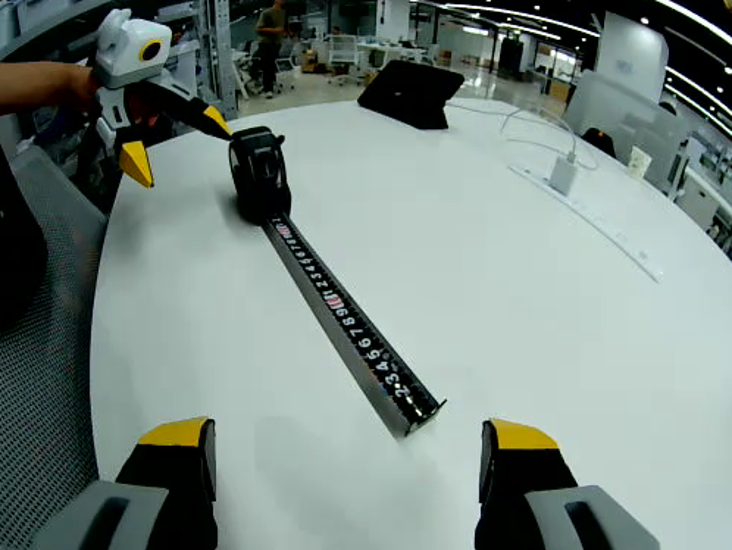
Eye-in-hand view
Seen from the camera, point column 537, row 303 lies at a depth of 24.3 centimetres.
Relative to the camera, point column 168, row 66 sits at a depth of 78.1 centimetres.
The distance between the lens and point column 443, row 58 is 422.9 centimetres.
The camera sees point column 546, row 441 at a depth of 7.4 centimetres.
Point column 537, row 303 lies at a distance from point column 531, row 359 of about 6.0 centimetres.
